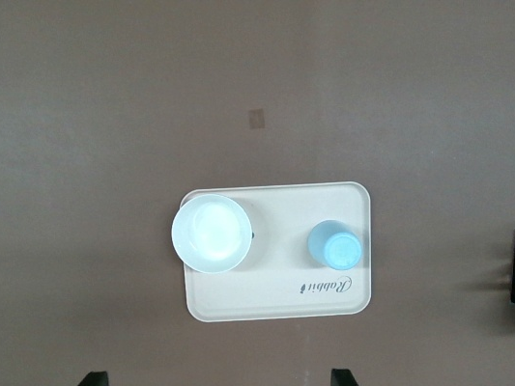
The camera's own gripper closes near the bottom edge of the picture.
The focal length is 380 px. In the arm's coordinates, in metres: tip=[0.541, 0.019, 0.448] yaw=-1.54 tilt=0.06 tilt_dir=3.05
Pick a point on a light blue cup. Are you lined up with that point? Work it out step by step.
Light blue cup: at (333, 245)
Where the gripper would land: (241, 235)
Error right in the picture: about 0.132 m
Error up in the picture: about -0.008 m
Picture right, in the arm's axes = (cos(yaw), sin(yaw)) = (cos(-1.54), sin(-1.54)) = (0.031, -1.000)
Picture up, in the arm's axes = (-sin(yaw), cos(yaw)) = (1.000, 0.031)
Move = error right * picture right + error up * picture up = 0.132 * (0.031, -1.000) + (-0.008) * (1.000, 0.031) = (-0.004, -0.132) m
New position = tip + move = (0.541, 0.019) + (-0.004, -0.132) = (0.537, -0.113) m
Length of the move = sqrt((-0.004)^2 + (-0.132)^2) = 0.132 m
Lined up (within 0.02 m)? 0.132 >= 0.02, so no
